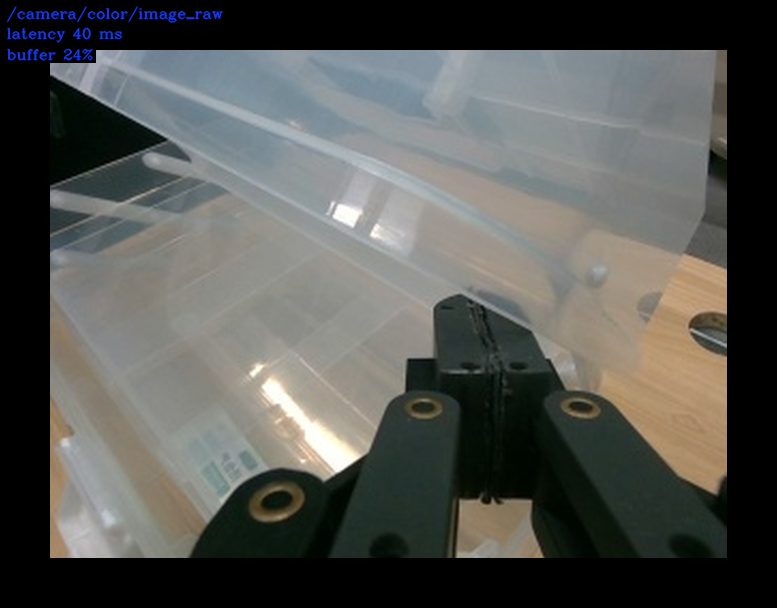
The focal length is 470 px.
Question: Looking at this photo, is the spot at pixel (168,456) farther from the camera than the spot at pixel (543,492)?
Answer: Yes

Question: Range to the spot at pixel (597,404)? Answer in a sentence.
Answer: In camera coordinates, the spot at pixel (597,404) has a depth of 0.071 m.

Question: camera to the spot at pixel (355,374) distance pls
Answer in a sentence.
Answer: In this image, the depth of the spot at pixel (355,374) is roughly 0.360 m.

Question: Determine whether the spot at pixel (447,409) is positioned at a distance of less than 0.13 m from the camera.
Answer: Yes

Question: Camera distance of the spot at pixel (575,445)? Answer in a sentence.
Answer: The camera is separated from the spot at pixel (575,445) by 0.062 m.

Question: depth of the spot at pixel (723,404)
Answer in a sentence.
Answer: The range from the camera to the spot at pixel (723,404) is 0.306 m.

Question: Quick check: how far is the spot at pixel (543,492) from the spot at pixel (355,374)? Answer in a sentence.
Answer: The straight-line distance between the spot at pixel (543,492) and the spot at pixel (355,374) is 0.291 m.

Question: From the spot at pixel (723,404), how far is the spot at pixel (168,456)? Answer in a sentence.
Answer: A straight line from the spot at pixel (723,404) to the spot at pixel (168,456) would be 0.390 m long.

